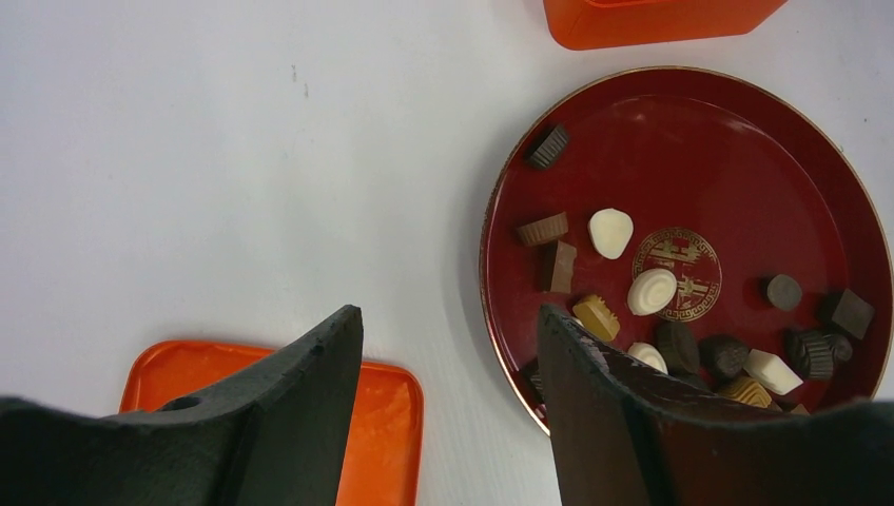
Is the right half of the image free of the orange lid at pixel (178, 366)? Yes.
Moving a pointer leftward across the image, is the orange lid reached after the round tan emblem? Yes.
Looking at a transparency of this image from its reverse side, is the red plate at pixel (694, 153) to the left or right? Left.
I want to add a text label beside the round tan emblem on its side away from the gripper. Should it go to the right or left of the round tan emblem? Right.
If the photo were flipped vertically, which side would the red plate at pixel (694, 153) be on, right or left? Right.
